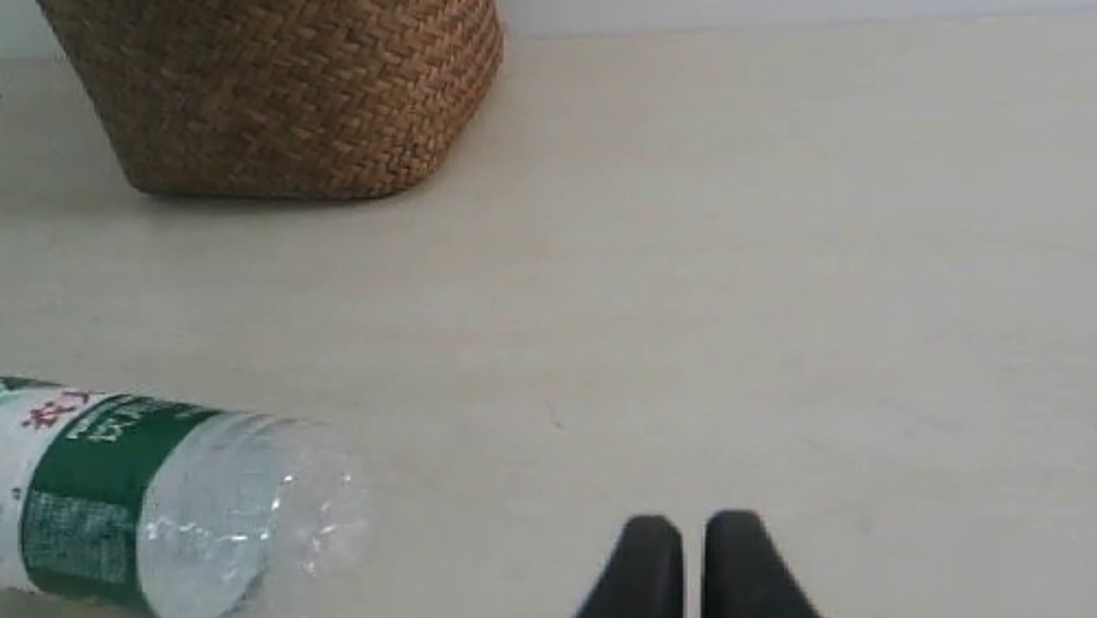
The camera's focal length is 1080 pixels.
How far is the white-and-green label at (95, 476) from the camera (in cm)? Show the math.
Physical size: about 5.5 cm
Edges: (75, 596), (109, 395)
Apparent size = sqrt((109 - 75)^2 + (596 - 395)^2) = 204 px
Depth = focal length * physical size / apparent size = 1080 * 5.5 / 204 = 29.1 cm
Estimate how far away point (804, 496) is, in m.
0.35
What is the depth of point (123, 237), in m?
0.53
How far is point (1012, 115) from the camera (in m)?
0.54
